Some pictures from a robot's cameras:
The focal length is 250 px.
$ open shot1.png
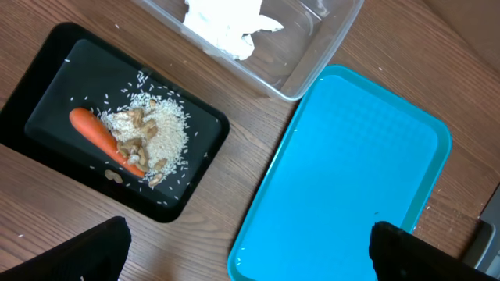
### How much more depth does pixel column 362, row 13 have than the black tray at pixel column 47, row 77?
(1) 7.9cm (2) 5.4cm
1

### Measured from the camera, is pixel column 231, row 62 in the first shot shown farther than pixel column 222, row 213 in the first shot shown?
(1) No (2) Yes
1

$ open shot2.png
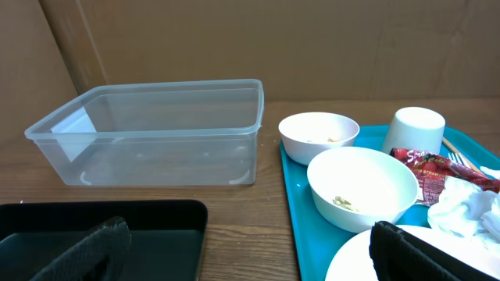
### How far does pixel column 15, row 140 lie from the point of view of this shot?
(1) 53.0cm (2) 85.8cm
1

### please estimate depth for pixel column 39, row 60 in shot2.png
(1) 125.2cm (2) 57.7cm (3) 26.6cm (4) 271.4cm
2

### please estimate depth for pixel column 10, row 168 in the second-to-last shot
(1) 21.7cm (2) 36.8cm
2

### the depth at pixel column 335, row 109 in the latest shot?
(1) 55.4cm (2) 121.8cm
1

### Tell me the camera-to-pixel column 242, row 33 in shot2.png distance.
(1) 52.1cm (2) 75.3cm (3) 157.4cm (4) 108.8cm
1

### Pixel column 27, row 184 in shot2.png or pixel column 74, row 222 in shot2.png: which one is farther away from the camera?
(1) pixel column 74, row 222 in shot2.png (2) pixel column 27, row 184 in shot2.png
2

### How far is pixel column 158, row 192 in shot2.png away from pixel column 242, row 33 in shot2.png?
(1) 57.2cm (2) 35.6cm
2

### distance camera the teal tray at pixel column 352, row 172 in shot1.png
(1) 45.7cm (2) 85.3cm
1

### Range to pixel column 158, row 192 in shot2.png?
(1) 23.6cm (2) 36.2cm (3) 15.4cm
2

